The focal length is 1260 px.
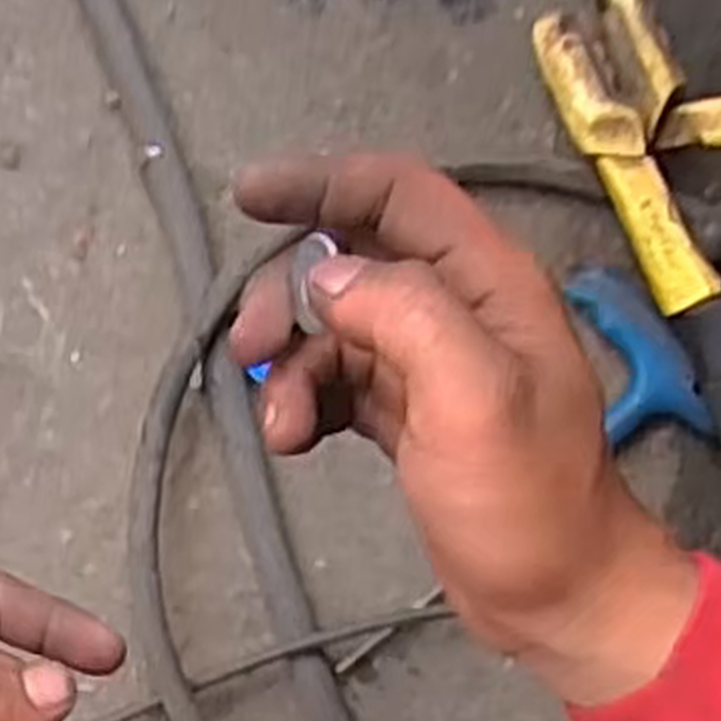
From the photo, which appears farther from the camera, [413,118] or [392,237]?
[413,118]

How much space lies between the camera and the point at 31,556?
52.3cm

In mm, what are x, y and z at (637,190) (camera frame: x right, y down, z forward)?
(101, -61, 509)

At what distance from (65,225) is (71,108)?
4.8 cm

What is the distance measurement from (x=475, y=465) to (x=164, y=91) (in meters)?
0.306

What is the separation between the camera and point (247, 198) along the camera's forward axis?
1.051ft

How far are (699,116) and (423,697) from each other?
0.814ft

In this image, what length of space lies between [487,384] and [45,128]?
31.4 cm

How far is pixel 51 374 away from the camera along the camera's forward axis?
1.729 feet

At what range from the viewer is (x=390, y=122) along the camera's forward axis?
1.775ft

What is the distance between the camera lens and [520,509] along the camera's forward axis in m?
0.285

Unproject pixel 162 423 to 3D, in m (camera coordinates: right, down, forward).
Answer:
(-0.079, 0.025, 0.500)

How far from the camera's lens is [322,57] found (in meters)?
0.542

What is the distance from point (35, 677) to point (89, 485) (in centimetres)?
22.2

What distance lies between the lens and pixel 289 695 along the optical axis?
0.526 m

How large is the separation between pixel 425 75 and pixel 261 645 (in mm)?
243

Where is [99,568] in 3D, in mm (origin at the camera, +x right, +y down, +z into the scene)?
(-110, 87, 517)

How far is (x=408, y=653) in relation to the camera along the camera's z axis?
0.525 m

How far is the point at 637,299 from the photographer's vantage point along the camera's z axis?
52.4 cm

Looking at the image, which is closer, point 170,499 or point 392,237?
point 392,237
